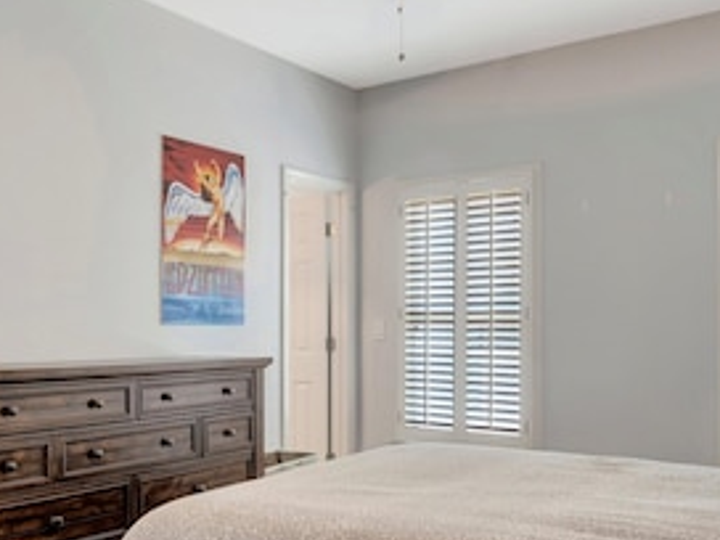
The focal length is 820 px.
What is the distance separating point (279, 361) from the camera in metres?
4.64

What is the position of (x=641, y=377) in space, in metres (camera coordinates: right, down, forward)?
(1.45, 0.57, 4.41)

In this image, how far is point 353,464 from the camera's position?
2.54 metres

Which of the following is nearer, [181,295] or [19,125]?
[19,125]

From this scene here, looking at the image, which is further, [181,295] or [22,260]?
[181,295]

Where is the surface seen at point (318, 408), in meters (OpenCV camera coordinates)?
(-0.29, 0.92, 5.34)

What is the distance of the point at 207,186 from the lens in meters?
4.26

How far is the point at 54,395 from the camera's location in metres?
2.74

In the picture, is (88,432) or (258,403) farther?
(258,403)

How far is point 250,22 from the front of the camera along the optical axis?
4.23 metres

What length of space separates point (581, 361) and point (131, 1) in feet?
9.74

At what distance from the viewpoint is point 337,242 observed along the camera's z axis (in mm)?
5380

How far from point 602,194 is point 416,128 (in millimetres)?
1255

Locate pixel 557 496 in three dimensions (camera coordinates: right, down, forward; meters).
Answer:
(0.50, 0.59, 2.15)

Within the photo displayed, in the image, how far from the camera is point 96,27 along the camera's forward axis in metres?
3.64

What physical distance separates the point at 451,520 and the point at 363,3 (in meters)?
2.87

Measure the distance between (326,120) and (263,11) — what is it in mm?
1219

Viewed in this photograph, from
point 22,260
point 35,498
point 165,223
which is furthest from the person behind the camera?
point 165,223

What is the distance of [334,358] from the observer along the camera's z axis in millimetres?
5293

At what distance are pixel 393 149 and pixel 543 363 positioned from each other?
1670mm

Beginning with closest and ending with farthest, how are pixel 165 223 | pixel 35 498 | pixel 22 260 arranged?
pixel 35 498 < pixel 22 260 < pixel 165 223

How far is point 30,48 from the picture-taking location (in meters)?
3.34

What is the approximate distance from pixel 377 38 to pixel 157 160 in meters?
1.40
